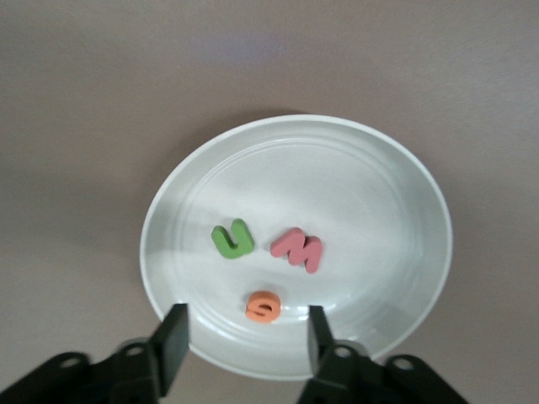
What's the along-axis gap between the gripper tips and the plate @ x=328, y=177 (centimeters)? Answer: 5.1
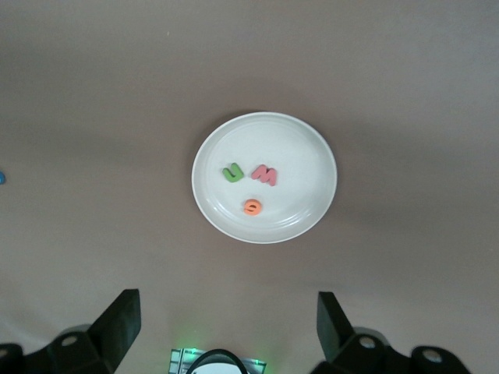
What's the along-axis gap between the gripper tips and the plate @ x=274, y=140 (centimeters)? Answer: 25.8
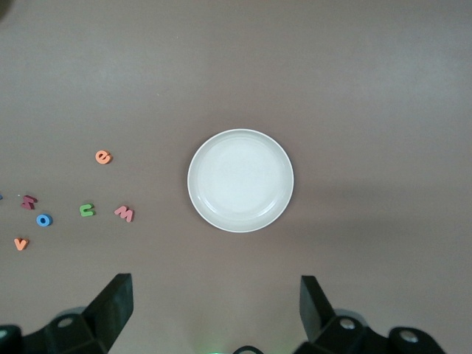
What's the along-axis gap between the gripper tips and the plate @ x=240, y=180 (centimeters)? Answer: 39.5
